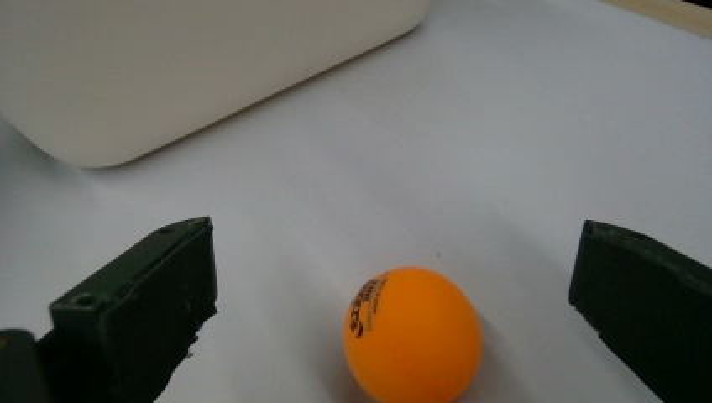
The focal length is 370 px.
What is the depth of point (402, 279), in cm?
10.5
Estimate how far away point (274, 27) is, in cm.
17.7
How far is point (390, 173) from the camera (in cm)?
17.6
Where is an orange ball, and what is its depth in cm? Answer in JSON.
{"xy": [412, 323], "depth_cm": 9.5}
